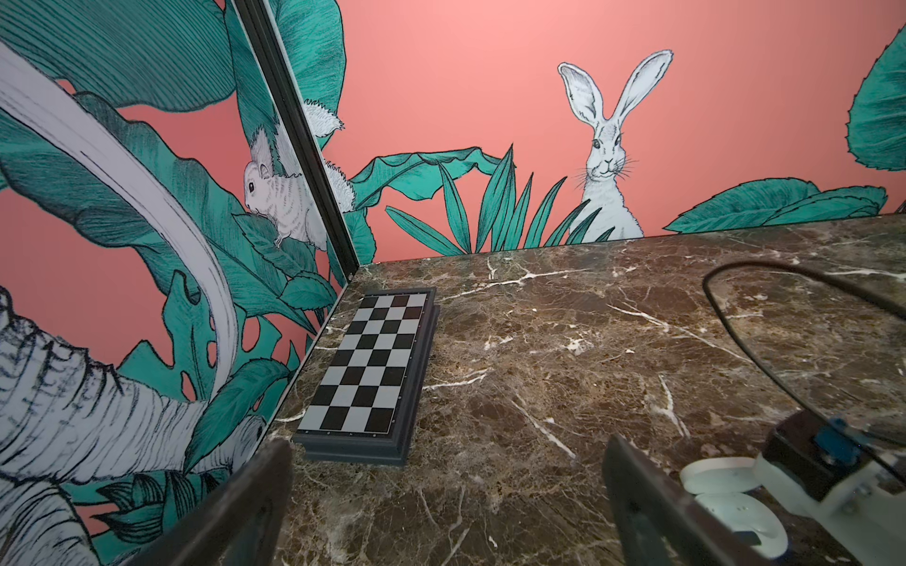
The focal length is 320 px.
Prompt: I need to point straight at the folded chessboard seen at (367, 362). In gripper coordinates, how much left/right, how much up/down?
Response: 97 millimetres to the left, 200 millimetres down

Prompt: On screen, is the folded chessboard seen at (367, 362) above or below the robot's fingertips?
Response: Above

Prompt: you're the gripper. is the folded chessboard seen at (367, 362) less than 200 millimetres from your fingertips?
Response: No

